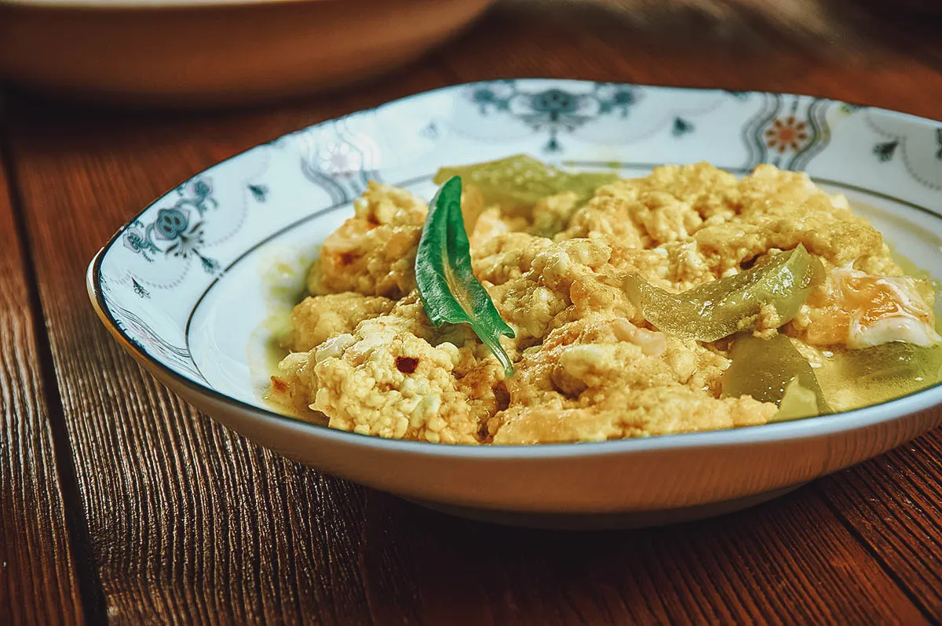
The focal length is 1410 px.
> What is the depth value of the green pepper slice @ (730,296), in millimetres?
357
